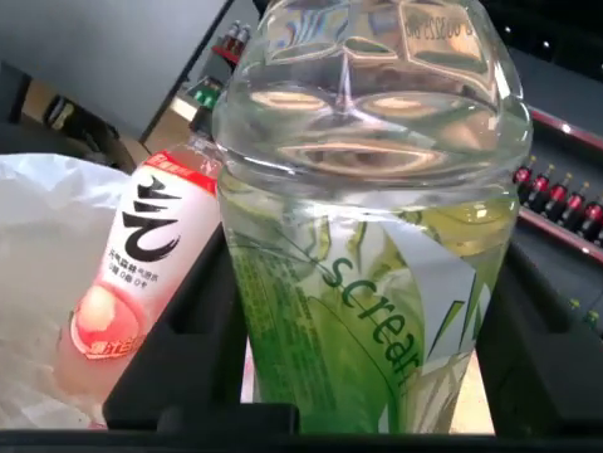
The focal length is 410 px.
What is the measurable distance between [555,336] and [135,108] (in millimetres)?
599

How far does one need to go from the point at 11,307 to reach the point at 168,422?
12.33 inches

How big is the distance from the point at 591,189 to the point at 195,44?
184.8 centimetres

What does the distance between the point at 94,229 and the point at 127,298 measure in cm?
8.0

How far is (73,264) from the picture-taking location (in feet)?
1.055

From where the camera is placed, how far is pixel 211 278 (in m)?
0.096

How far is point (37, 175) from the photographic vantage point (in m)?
0.279

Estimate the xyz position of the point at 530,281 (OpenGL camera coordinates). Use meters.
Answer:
(0.052, -0.012, -0.089)

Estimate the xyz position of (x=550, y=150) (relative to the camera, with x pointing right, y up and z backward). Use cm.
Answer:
(119.6, 36.5, -190.0)

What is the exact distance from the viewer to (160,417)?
6.5cm

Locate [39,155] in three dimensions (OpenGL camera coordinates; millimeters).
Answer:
(-179, 49, -292)

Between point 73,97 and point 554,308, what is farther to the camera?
point 73,97

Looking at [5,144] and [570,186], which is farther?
[570,186]

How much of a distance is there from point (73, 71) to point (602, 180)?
2028 mm

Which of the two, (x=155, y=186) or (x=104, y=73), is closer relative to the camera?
(x=155, y=186)

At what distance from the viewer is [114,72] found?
1.880 feet

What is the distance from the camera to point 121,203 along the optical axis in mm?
259

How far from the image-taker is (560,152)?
1.864 meters

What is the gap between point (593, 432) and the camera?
6.1 centimetres

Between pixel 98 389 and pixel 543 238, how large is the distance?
6.190ft

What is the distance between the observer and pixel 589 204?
5.396 ft

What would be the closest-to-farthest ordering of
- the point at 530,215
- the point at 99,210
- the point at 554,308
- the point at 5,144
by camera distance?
the point at 554,308, the point at 99,210, the point at 5,144, the point at 530,215

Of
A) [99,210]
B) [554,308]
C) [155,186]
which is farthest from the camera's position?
[99,210]
